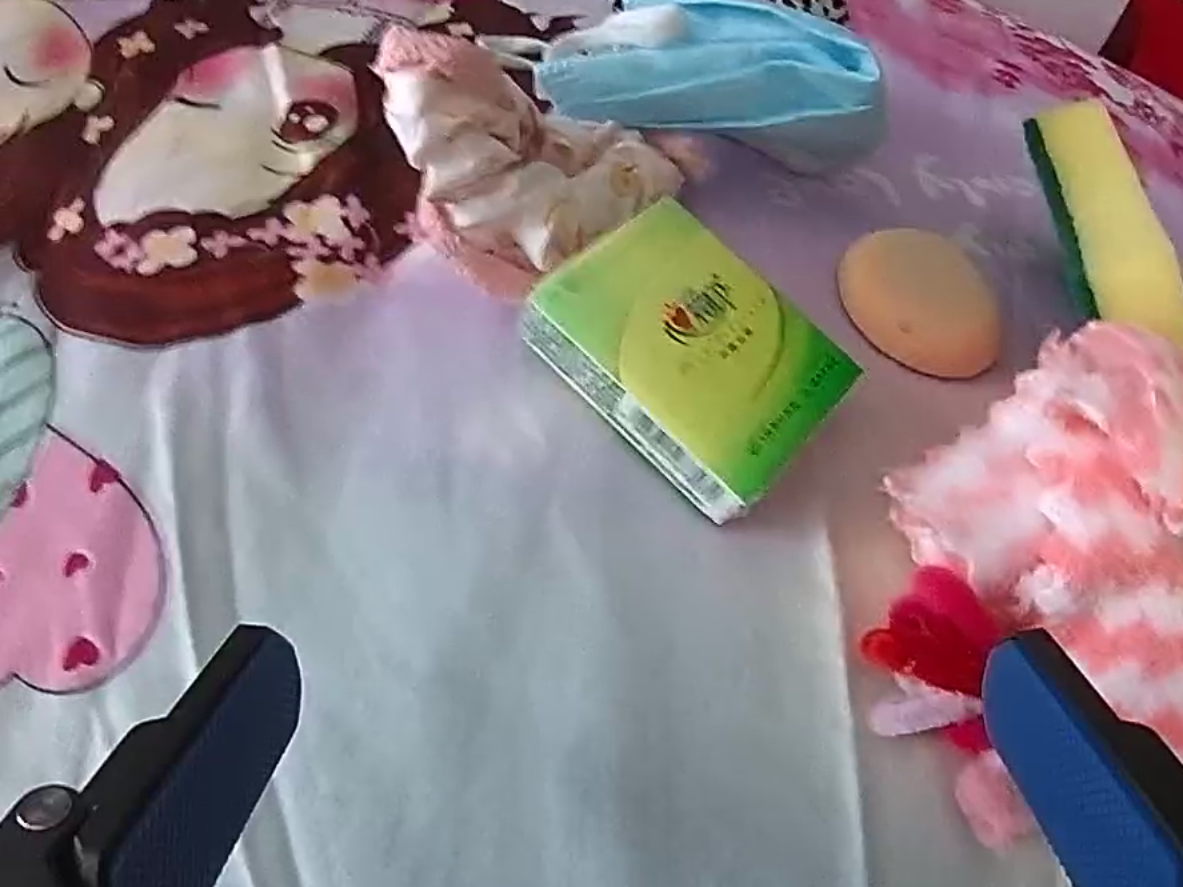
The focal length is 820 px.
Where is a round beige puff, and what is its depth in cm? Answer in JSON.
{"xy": [916, 294], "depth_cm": 21.5}
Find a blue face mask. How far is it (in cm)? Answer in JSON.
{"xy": [768, 76], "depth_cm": 19.5}
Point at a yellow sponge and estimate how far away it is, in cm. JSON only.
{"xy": [1123, 270], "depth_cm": 17.4}
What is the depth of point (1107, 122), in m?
0.213
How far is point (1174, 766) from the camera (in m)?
0.070
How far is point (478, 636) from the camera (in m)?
0.151
